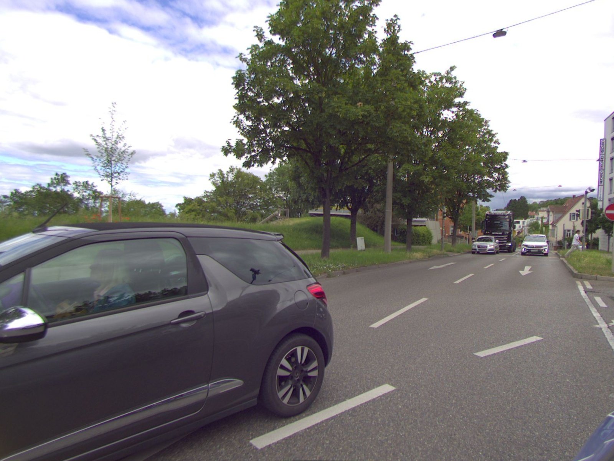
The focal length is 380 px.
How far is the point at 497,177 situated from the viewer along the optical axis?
110ft

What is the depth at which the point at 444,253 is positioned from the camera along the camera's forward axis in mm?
24706

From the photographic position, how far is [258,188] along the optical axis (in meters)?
74.7

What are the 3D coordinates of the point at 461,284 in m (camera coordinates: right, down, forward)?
(4.17, 1.39, 10.21)

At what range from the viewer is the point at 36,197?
73374 mm

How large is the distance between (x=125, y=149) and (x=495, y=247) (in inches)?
1017

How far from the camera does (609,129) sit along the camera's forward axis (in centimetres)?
6708

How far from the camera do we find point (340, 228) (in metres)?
32.8

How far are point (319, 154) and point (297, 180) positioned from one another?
12.1 m

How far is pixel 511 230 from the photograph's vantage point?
33.8m

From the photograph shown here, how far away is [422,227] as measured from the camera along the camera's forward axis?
139 feet

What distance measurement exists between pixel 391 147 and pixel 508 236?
1019 inches

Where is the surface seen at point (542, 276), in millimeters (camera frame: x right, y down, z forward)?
(7750, 1436, 12408)

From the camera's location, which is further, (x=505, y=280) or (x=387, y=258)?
(x=387, y=258)

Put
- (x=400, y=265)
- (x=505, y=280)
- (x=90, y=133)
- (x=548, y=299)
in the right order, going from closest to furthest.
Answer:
(x=548, y=299), (x=505, y=280), (x=90, y=133), (x=400, y=265)

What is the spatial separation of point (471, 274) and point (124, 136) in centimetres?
1332

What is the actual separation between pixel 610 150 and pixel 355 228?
6005 centimetres

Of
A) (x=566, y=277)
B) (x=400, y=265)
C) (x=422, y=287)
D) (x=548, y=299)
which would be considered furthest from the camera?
(x=400, y=265)

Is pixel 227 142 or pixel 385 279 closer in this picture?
pixel 385 279

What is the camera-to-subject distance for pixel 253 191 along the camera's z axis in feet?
246

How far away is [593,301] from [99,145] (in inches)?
613

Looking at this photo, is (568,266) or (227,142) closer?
(227,142)

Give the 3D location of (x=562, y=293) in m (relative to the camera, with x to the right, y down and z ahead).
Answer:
(5.99, 1.42, 8.84)
